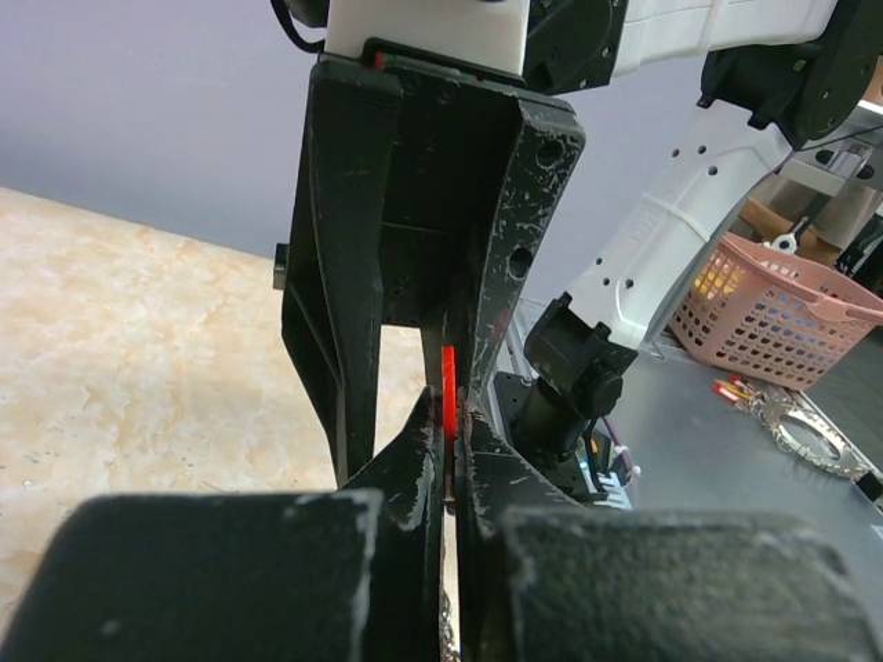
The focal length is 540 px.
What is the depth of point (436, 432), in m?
0.113
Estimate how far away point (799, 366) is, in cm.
82.6
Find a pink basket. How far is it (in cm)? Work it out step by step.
Pixel: (770, 316)
Edges: (692, 289), (854, 344)
Size in pixels = √((854 − 692)² + (344 − 289)²) = 171 px
True size ≈ 24.6 cm
Depth = focal length × true size ÷ size in pixels = 540 × 24.6 ÷ 171 = 77.7 cm
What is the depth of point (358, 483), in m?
0.085
